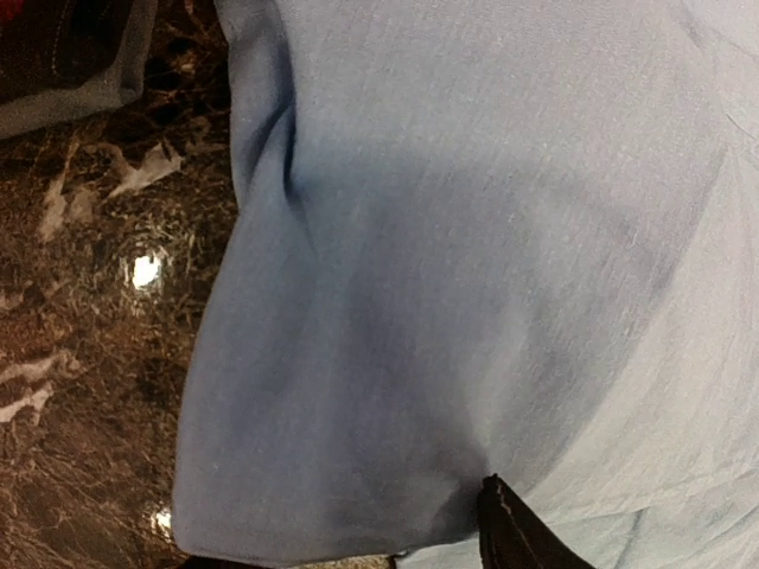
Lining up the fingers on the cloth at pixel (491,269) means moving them 1.0 inches right and 2.2 inches up.
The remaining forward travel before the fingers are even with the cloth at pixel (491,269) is 0.7 inches.
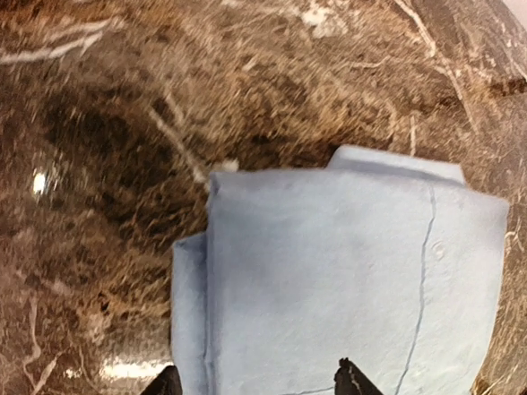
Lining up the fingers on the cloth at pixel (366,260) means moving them 2.2 inches right and 0.2 inches up.
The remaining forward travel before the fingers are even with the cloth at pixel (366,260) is 2.5 inches.
